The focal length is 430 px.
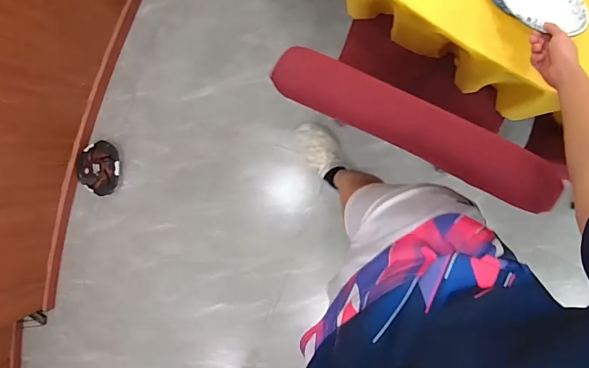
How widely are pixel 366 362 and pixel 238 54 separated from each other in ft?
4.520

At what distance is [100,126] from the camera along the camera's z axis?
157.1 cm

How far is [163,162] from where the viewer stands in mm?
1554

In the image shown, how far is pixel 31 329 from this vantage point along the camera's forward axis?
167.5 centimetres

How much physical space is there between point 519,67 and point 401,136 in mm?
325

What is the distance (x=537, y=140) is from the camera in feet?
3.173

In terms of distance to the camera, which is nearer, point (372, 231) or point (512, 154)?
point (512, 154)

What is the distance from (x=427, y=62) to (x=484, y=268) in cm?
66.7

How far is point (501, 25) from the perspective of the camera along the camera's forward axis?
659mm

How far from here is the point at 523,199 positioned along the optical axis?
493 millimetres

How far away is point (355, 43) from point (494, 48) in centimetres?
39.0

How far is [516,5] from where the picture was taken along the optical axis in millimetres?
598

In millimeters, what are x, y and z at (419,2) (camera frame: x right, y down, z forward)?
(214, -325, 691)

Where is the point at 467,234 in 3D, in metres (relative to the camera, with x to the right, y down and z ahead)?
(0.220, 0.063, 0.518)

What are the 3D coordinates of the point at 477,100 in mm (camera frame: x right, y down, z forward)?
(428, -203, 944)

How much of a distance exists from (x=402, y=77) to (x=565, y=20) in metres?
0.423

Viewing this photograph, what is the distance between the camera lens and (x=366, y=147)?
1.321m

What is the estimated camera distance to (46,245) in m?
1.539

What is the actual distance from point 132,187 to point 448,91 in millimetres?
1175
